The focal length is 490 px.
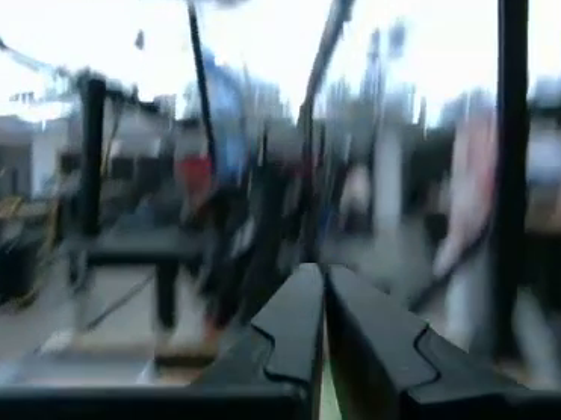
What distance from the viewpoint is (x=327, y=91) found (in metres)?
4.01

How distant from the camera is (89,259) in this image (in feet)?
3.58

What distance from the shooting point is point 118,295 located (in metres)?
4.18

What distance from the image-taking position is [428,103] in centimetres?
388.3

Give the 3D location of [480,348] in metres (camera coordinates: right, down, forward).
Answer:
(0.308, 0.214, 0.758)

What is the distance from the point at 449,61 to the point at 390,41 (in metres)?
0.48

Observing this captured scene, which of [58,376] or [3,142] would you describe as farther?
[3,142]

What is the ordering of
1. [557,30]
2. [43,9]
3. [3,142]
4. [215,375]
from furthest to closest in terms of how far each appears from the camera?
[3,142] > [43,9] > [557,30] > [215,375]

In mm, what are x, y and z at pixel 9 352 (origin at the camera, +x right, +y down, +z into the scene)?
(-1738, 917, 3133)

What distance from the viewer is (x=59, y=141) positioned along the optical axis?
4738 millimetres

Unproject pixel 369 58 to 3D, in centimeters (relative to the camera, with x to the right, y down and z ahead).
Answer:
(71.3, -121.8, 389.8)

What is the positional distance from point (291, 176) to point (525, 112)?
14.41 inches

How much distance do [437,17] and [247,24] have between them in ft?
4.80

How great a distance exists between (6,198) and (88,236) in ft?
13.18

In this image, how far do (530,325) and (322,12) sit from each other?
3351 mm

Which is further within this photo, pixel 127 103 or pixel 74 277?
pixel 127 103

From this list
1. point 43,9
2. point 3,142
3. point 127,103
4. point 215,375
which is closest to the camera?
point 215,375

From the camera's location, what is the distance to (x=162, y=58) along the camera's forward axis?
4.08 m

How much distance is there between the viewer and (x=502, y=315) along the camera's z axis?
2.381 ft

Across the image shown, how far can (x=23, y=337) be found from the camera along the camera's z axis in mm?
3416

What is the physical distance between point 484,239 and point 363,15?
11.472ft

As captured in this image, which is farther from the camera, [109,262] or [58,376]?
[109,262]

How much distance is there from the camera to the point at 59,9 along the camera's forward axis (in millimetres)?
4049
